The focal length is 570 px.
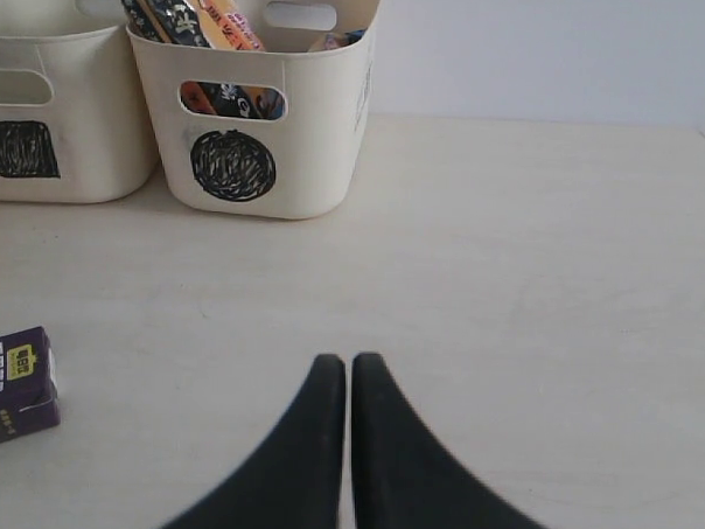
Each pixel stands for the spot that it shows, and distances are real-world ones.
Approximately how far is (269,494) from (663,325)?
1.288ft

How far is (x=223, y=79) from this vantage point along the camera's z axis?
0.400 meters

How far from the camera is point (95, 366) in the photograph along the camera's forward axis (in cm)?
35.3

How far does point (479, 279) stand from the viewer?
1.404ft

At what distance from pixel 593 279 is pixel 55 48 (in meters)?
0.419

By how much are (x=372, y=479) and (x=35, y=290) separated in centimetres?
40.0

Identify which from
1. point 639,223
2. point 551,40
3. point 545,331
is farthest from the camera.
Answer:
point 551,40

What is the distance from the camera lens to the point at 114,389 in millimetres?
340

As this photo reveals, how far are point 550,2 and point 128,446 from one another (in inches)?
21.42

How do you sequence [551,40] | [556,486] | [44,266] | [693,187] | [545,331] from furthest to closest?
[551,40], [693,187], [44,266], [545,331], [556,486]

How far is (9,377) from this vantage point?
0.306m

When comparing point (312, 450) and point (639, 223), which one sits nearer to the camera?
point (312, 450)

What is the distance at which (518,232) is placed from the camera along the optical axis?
0.477 m

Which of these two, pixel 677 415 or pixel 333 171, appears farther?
pixel 333 171

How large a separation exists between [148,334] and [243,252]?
10.1 centimetres

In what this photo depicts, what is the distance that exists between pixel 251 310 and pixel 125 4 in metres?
0.244

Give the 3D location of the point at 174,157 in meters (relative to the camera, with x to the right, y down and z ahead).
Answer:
(-0.141, -0.086, 0.457)

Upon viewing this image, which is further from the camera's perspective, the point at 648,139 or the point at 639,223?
the point at 648,139

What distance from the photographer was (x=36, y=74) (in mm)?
408

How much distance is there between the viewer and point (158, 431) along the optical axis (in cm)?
31.8

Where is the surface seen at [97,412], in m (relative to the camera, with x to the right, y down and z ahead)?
(-0.142, 0.082, 0.328)

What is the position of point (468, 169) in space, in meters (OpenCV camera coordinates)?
(0.114, -0.093, 0.562)

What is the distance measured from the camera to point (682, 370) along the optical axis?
36.2 cm
